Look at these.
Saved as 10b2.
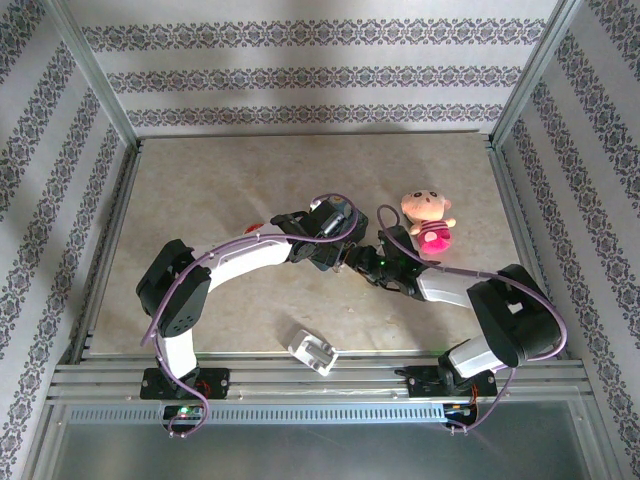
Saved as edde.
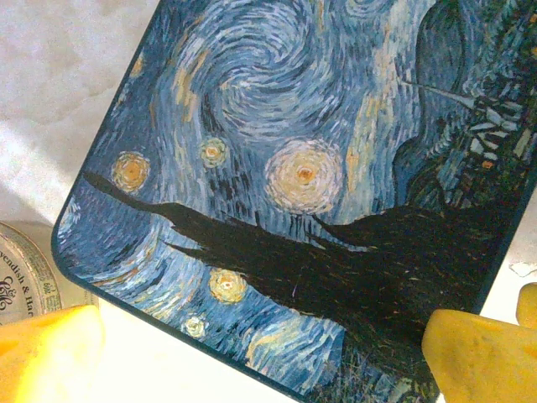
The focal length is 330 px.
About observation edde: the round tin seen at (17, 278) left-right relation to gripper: Left
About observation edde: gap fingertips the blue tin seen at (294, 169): 5 cm
